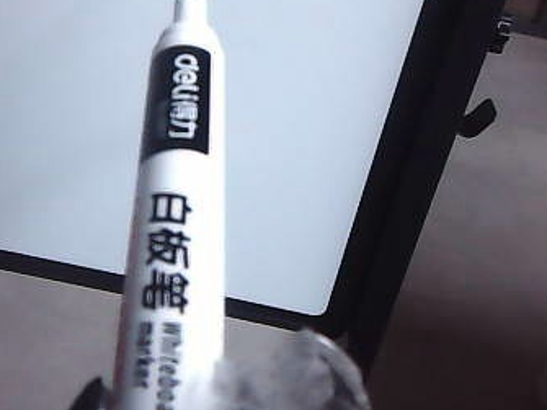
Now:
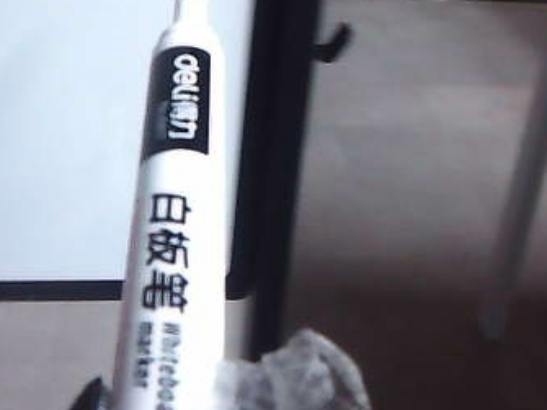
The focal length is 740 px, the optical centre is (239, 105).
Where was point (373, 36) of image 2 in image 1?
hidden
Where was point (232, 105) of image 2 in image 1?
[364, 159]
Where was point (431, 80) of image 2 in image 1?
[525, 124]
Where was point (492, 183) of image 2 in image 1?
out of view
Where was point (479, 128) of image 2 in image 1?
out of view
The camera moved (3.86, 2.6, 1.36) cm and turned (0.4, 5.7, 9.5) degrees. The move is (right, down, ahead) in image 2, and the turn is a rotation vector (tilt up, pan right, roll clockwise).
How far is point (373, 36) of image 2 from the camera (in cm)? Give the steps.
Same point in image 1: hidden, so can't triangulate
Estimated depth ≈ 274.9 cm
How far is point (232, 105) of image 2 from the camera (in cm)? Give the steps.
Same point in image 1: (364, 159)
Lens distortion: small
With the camera's turn undone = (364, 159) rotated by (-0.4, -5.7, -9.5) degrees = (297, 148)
Parallax in x = 297 - 232 = 65 px
Pixels from centre = 297 - 239 = 58 px
Depth = (focal length × move right - pixels from centre × move ahead) / parallax = (740 × 3.86 - 58 × 1.36) / 65 = (2856.4 - 78.88) / 65 = 2777.52 / 65 = 42.7 cm
